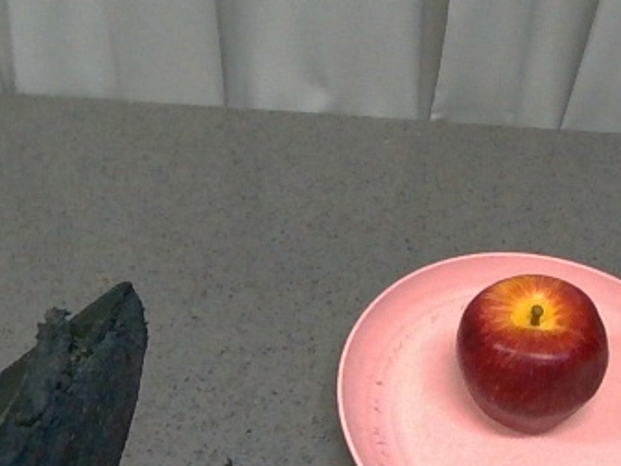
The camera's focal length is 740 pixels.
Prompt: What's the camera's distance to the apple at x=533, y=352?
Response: Roughly 36.8 cm.

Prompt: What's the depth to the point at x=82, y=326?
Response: Roughly 9.0 cm.

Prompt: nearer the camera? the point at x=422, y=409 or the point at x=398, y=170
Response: The point at x=422, y=409.

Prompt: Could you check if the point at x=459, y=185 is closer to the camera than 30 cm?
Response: No.

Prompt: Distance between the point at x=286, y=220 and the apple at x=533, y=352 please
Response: Roughly 25.2 cm.

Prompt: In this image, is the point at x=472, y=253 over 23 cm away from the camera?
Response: Yes.

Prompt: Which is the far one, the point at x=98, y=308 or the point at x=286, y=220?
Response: The point at x=286, y=220.

